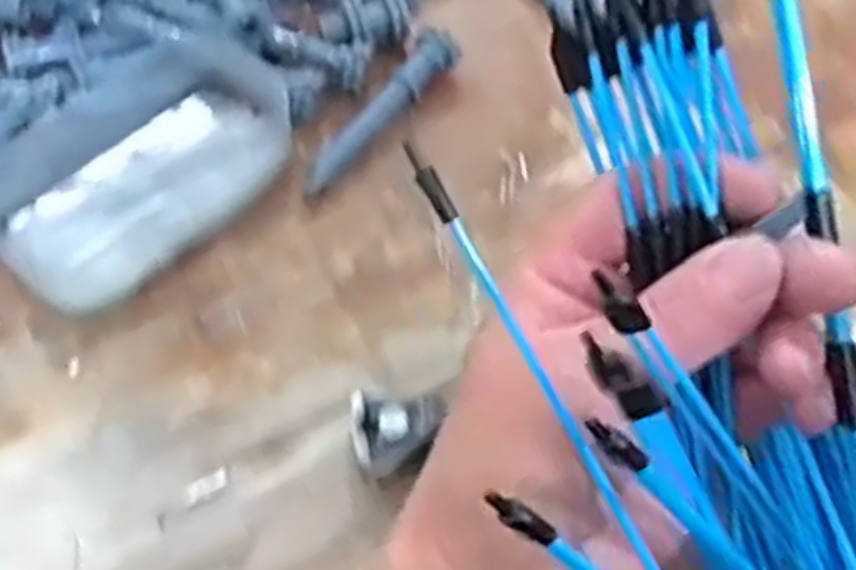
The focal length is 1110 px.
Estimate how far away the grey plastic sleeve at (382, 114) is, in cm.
45.3
